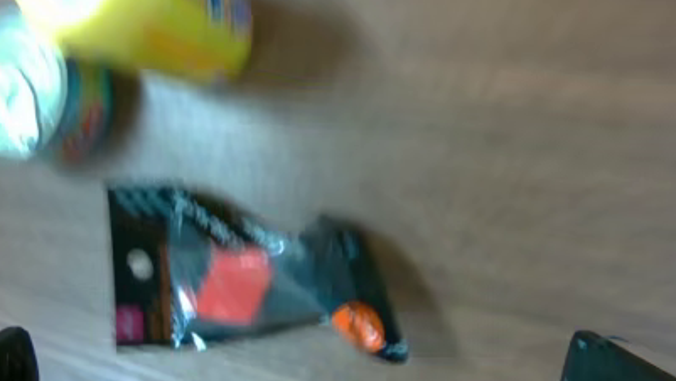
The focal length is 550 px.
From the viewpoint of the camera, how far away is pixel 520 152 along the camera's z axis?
0.215 m

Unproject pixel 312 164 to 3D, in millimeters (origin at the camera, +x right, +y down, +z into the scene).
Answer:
(-11, -12, 239)

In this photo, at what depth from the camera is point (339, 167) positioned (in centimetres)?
23.6

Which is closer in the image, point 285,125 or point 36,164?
point 285,125

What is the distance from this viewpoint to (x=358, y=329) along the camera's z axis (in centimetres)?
20.4

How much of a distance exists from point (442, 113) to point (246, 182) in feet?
0.301

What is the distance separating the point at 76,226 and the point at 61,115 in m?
0.063

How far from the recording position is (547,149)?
8.35 inches

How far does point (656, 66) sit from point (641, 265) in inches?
2.82

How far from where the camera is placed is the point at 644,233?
0.666ft

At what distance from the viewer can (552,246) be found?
0.212 meters

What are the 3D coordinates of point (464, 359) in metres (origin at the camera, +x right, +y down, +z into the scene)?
(0.049, 0.065, 0.221)

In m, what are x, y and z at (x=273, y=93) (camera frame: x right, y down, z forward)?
(-0.029, -0.044, 0.245)

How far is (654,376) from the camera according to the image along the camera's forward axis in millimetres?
78

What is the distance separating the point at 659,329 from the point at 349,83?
147 mm

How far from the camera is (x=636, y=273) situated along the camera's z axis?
20.4 cm

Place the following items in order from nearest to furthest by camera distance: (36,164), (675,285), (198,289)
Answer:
1. (675,285)
2. (198,289)
3. (36,164)

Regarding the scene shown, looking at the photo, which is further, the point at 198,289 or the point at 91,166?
the point at 91,166

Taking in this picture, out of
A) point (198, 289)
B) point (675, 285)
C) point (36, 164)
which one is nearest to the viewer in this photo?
point (675, 285)

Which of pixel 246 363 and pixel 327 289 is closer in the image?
pixel 327 289

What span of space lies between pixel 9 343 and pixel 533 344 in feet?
0.598

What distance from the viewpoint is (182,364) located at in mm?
258

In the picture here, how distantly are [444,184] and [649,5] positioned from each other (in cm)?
9.8
